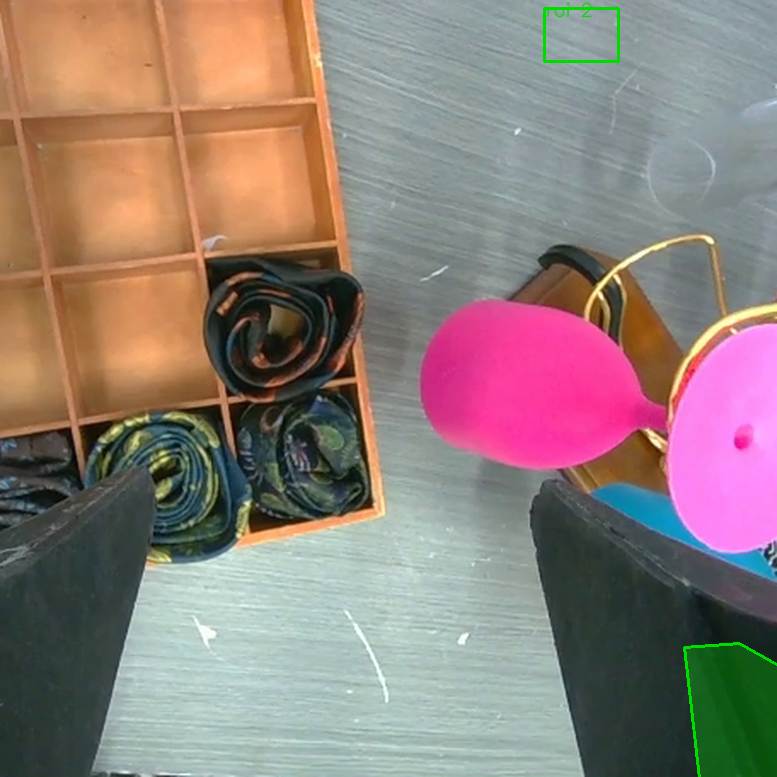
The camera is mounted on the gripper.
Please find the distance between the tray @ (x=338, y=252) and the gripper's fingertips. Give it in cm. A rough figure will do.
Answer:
28 cm.
